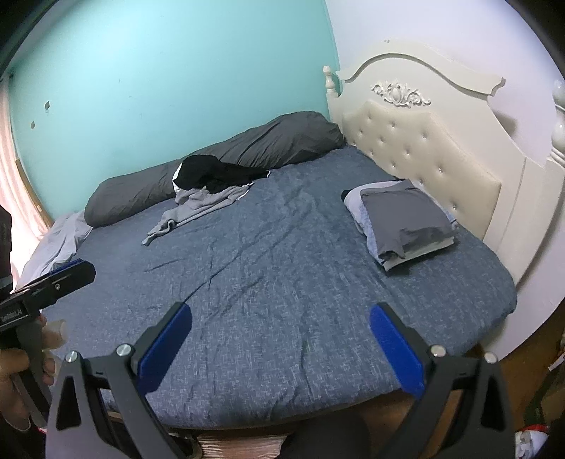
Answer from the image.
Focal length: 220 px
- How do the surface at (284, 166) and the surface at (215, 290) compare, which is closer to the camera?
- I'd say the surface at (215, 290).
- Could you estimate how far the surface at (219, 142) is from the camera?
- The depth is 1331 mm.
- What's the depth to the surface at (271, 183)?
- Somewhere near 1098 mm.
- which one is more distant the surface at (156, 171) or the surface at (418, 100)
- That's the surface at (156, 171).
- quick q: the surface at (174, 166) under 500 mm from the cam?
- no
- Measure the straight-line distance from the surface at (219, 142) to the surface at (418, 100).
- I get 1227 mm.
